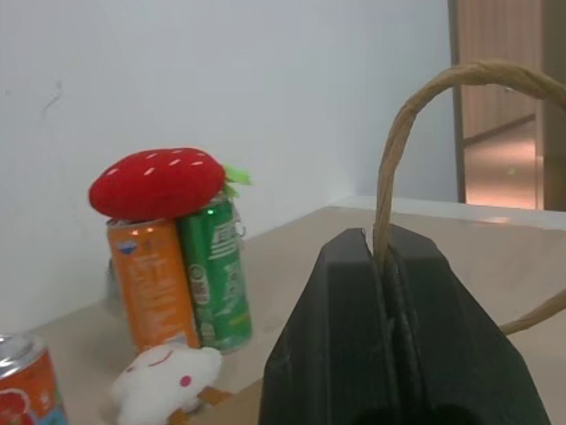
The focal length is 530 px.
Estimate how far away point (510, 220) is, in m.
0.784
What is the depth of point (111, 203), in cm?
40.9
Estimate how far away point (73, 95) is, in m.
0.592
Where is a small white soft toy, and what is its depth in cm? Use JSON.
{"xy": [167, 377], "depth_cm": 37.9}
